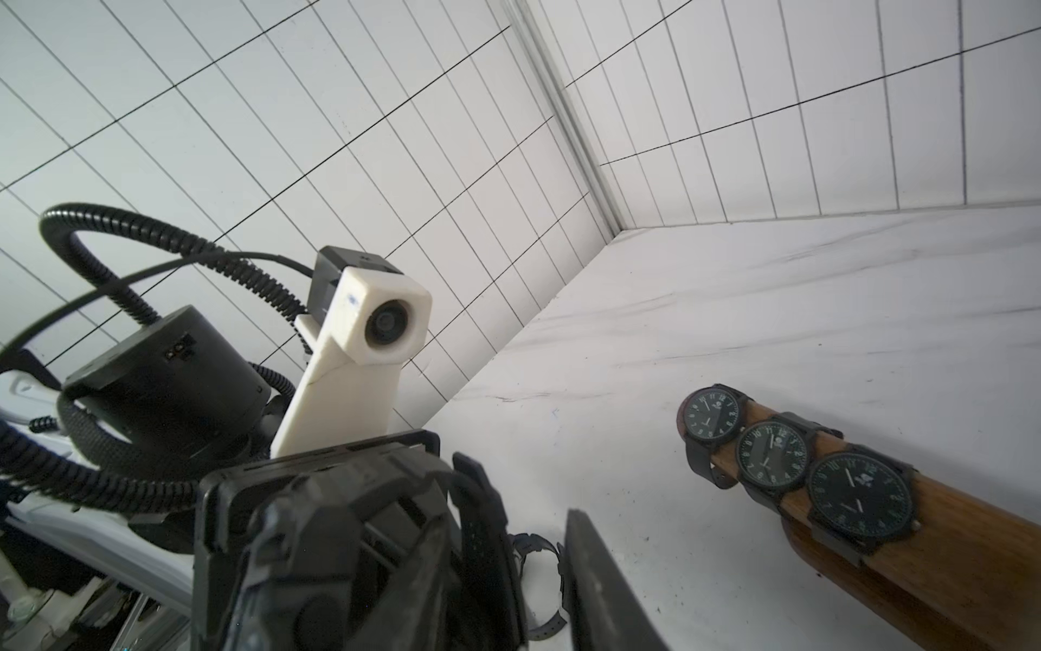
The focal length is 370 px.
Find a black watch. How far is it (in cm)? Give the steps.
Position in the image: (775, 455)
Edge pixels: (746, 490), (804, 419)
Size in the image = sqrt((804 - 746)**2 + (490 - 419)**2) = 92 px
Physical size ~ 5.4 cm
Distance from the camera = focal length * physical size / size in the image = 370 * 5.4 / 92 = 21.7 cm
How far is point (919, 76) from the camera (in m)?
0.356
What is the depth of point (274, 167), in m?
0.571
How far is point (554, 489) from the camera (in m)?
0.418
